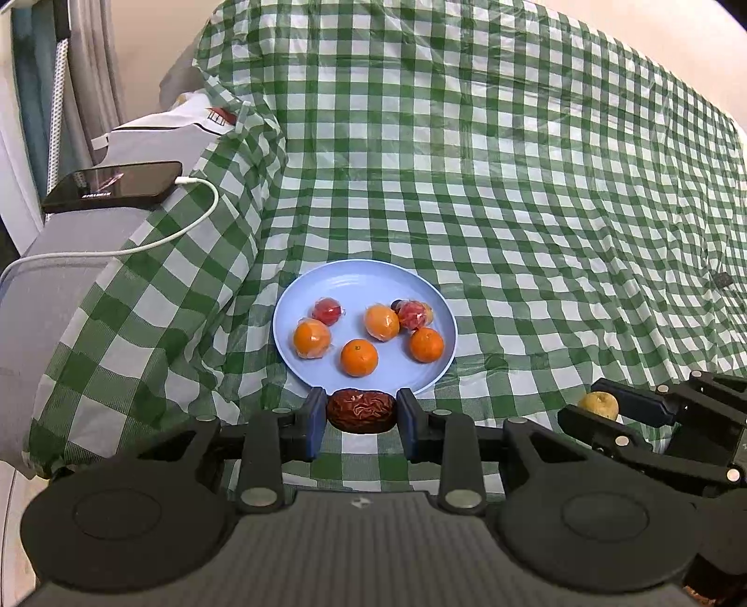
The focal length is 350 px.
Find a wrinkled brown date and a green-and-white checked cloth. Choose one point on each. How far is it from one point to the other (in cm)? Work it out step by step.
Wrinkled brown date: pixel (360, 411), depth ≈ 13.3 cm
Green-and-white checked cloth: pixel (513, 186), depth ≈ 62.5 cm
Gap across the image ≈ 42.2 cm
Depth gap = 62.5 − 13.3 = 49.2 cm
Straight-line distance = √(gap across the image² + depth gap²) = √(42.2² + 49.2²) = 64.8 cm
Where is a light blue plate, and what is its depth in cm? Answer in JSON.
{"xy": [345, 279], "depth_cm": 43.2}
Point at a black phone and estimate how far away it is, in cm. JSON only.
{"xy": [114, 185], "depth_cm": 27.3}
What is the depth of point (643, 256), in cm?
54.1
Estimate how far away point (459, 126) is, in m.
0.604
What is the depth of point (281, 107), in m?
0.560
